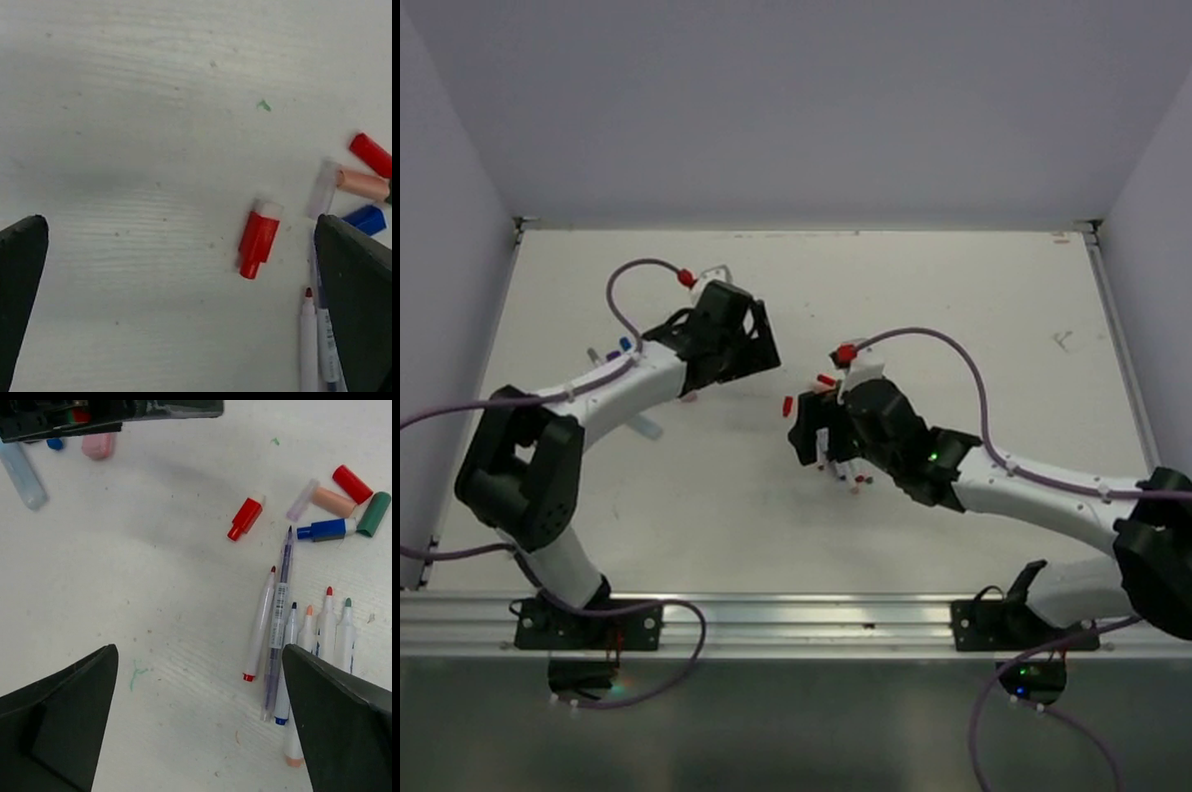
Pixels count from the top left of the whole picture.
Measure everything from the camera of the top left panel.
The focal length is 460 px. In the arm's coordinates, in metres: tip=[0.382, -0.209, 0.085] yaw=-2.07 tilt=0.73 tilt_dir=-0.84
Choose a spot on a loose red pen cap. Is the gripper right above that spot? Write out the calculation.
Loose red pen cap: at (258, 238)
Spot straight below the gripper: (147, 176)
Error right in the image ≈ 0.055 m
Error up in the image ≈ -0.034 m
Image right, in the arm's axes = (cos(yaw), sin(yaw)) = (cos(-2.07), sin(-2.07)) = (-0.479, -0.878)
Image up, in the arm's axes = (-sin(yaw), cos(yaw)) = (0.878, -0.479)
Move = error right · image right + error up · image up = 0.055 · (-0.479, -0.878) + (-0.034) · (0.878, -0.479) = (-0.056, -0.032) m
Goal = tip + move = (0.382, -0.209) + (-0.056, -0.032) = (0.326, -0.241) m
Distance to move = √((-0.056)² + (-0.032)²) = 0.064 m
Lined up (within 0.02 m)? 0.064 ≥ 0.02, so no
